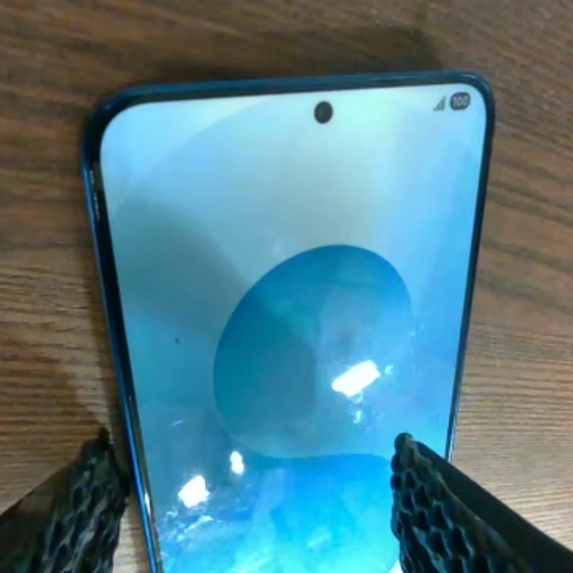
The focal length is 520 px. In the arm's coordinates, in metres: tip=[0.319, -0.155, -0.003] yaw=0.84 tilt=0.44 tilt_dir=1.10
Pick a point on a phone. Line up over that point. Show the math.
Phone: pixel (287, 190)
Going straight down, the gripper lands at: (238, 447)
Error right in the image ~ 0.008 m
Error up in the image ~ 0.049 m
Image right, in the arm's axes = (cos(yaw), sin(yaw)) = (cos(0.84), sin(0.84)) = (0.667, 0.745)
Image up, in the arm's axes = (-sin(yaw), cos(yaw)) = (-0.745, 0.667)
Move = error right * image right + error up * image up = 0.008 * (0.667, 0.745) + 0.049 * (-0.745, 0.667) = (-0.031, 0.039) m
New position = tip + move = (0.319, -0.155) + (-0.031, 0.039) = (0.288, -0.116) m
Distance to move = sqrt((-0.031)**2 + 0.039**2) = 0.050 m
Lined up already (within 0.02 m)? 0.050 >= 0.02, so no
